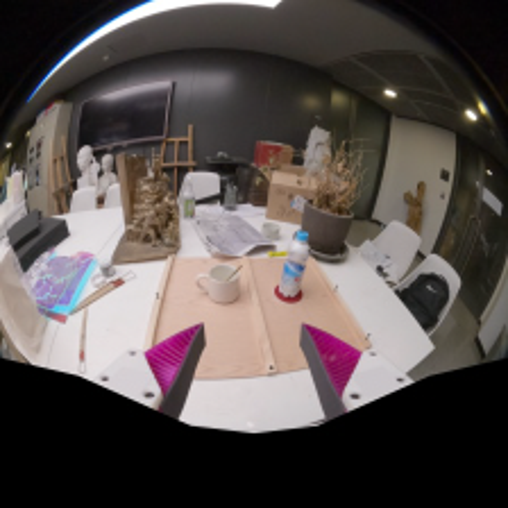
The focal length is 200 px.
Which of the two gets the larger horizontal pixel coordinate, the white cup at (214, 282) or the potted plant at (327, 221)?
the potted plant
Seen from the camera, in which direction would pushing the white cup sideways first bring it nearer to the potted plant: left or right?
right
